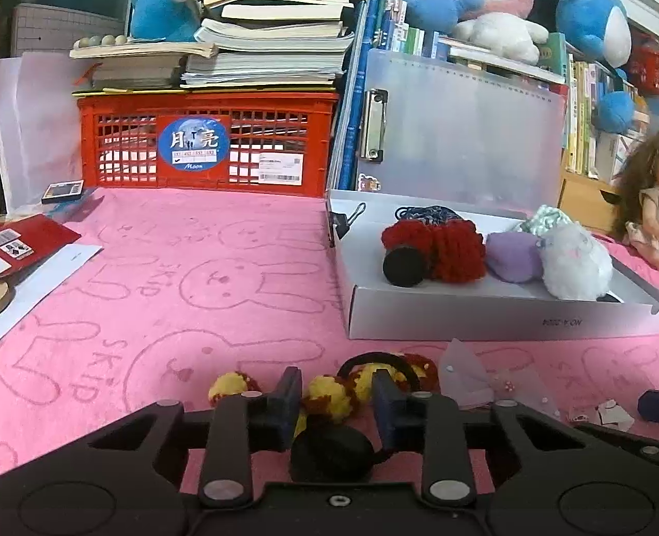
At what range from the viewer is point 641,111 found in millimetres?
498

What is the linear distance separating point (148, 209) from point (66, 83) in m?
0.255

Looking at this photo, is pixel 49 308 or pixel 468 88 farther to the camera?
pixel 468 88

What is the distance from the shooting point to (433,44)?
0.482 metres

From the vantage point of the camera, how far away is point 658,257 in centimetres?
43.5

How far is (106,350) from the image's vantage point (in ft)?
0.624

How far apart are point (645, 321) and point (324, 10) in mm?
494

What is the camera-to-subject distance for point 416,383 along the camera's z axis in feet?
0.522

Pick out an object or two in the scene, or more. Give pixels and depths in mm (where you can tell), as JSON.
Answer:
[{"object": "clear clipboard folder", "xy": [459, 134]}, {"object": "red crate", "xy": [206, 147], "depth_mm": 501}]

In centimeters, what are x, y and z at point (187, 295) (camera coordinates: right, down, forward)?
(-9.8, 1.8, 25.3)

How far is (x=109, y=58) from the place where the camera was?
43.2cm

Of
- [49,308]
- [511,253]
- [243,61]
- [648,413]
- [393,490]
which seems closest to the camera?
[393,490]

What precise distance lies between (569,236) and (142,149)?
543 millimetres

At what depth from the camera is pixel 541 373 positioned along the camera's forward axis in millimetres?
208

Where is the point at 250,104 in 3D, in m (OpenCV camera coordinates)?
(-0.105, -0.218, 0.473)

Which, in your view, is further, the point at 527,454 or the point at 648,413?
the point at 648,413

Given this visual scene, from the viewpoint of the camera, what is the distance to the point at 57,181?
0.437 metres

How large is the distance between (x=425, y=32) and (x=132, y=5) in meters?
0.533
